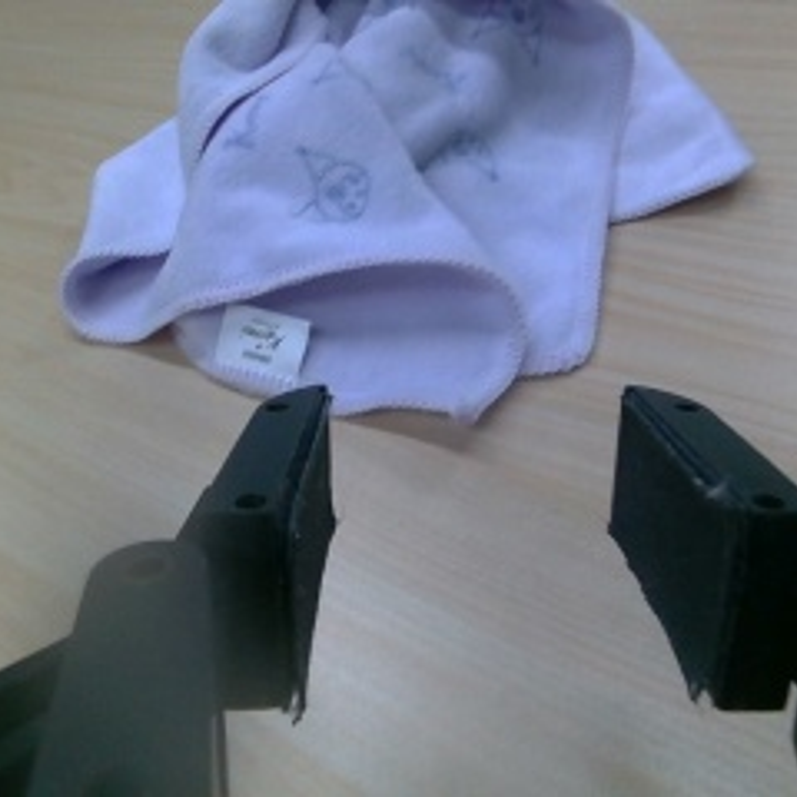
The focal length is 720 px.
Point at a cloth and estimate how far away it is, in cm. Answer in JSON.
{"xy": [356, 161], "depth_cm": 22.6}
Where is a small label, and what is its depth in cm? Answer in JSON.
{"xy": [264, 340], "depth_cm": 22.1}
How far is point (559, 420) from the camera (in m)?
0.193
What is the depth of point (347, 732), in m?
0.145
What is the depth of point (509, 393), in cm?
20.2
